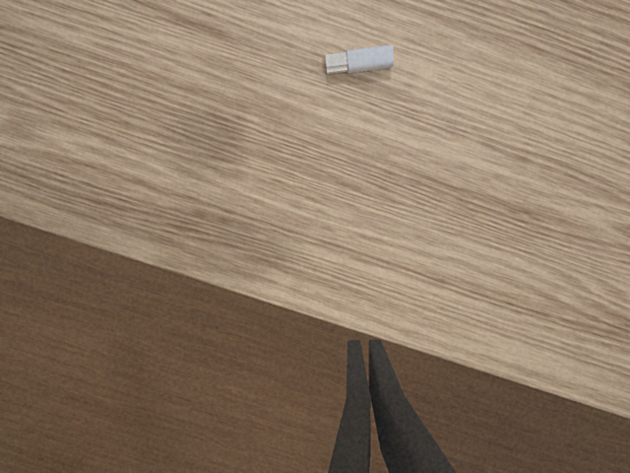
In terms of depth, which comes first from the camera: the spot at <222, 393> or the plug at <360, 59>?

the plug at <360, 59>

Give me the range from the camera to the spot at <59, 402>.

133 centimetres

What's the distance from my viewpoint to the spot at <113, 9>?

28 centimetres

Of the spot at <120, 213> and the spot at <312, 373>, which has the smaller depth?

the spot at <120, 213>

